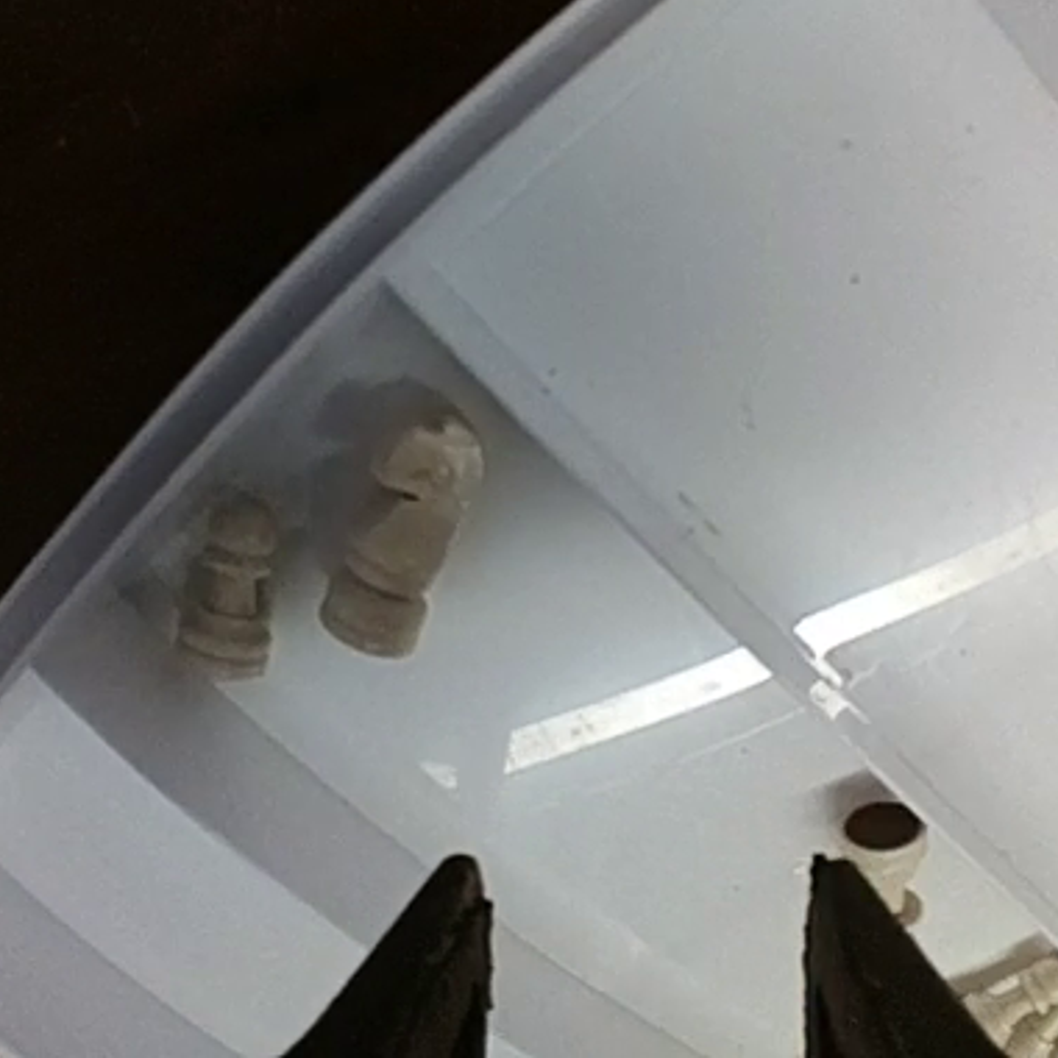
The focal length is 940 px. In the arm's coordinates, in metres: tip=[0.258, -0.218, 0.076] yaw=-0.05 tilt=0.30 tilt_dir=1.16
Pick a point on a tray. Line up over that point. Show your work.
Tray: pixel (895, 249)
Spot straight below the gripper: (609, 676)
Gap right in the picture ≈ 0.046 m
Gap up in the picture ≈ 0.072 m
Picture right, in the arm's axes = (cos(yaw), sin(yaw)) = (cos(-0.05), sin(-0.05)) = (0.999, -0.050)
Picture up, in the arm's axes = (-sin(yaw), cos(yaw)) = (0.050, 0.999)
Move = gap right × picture right + gap up × picture up = 0.046 × (0.999, -0.050) + 0.072 × (0.050, 0.999) = (0.050, 0.070) m
Target = tip + move = (0.258, -0.218) + (0.050, 0.070) = (0.308, -0.148) m
Distance to move = √(0.050² + 0.070²) = 0.086 m
Already lined up (within 0.02 m)? 0.086 ≥ 0.02, so no
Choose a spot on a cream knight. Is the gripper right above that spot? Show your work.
Cream knight: pixel (396, 530)
Spot straight below the gripper: (609, 676)
Gap right in the picture ≈ -0.033 m
Gap up in the picture ≈ 0.030 m
Picture right, in the arm's axes = (cos(yaw), sin(yaw)) = (cos(-0.05), sin(-0.05)) = (0.999, -0.050)
Picture up, in the arm's axes = (-sin(yaw), cos(yaw)) = (0.050, 0.999)
Move = gap right × picture right + gap up × picture up = -0.033 × (0.999, -0.050) + 0.030 × (0.050, 0.999) = (-0.031, 0.032) m
Target = tip + move = (0.258, -0.218) + (-0.031, 0.032) = (0.227, -0.186) m
Distance to move = √((-0.031)² + 0.032²) = 0.045 m
Lined up (within 0.02 m)? 0.045 ≥ 0.02, so no
